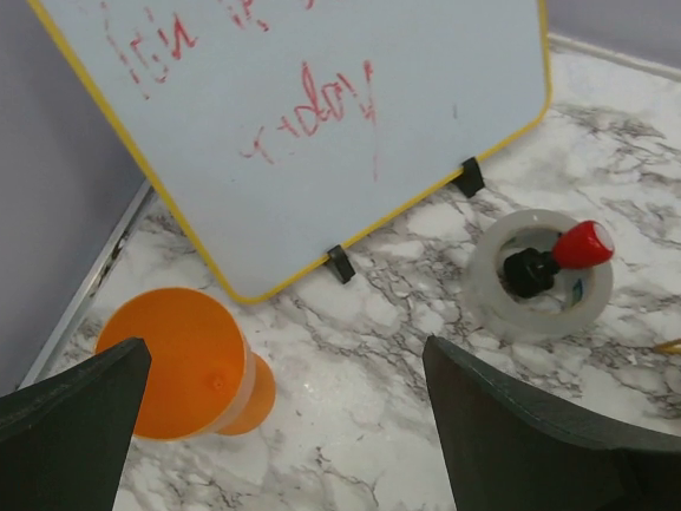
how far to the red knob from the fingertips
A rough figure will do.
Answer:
298 mm
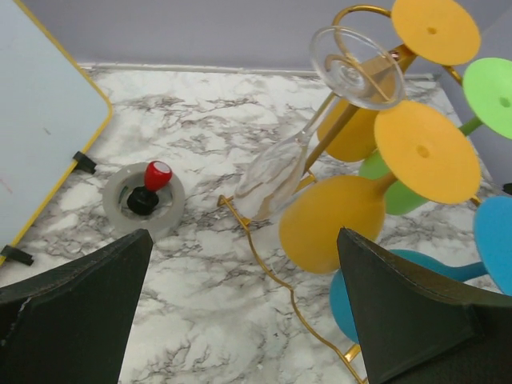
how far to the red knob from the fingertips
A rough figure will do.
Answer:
301 mm
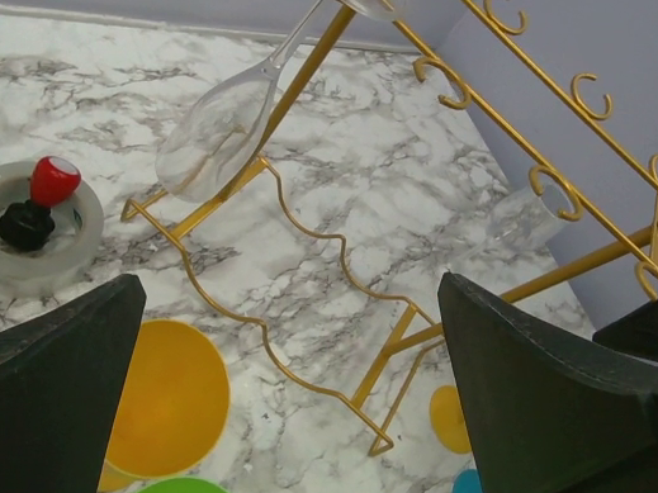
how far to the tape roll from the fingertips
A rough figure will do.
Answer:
328 mm
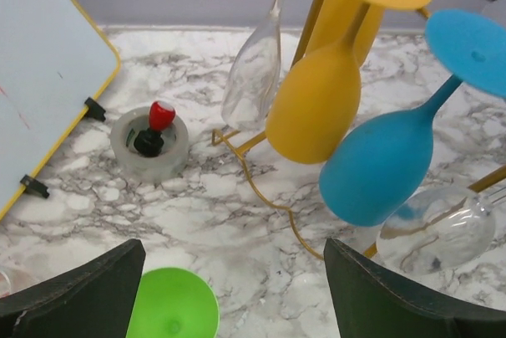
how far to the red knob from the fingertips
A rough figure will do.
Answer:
357 mm
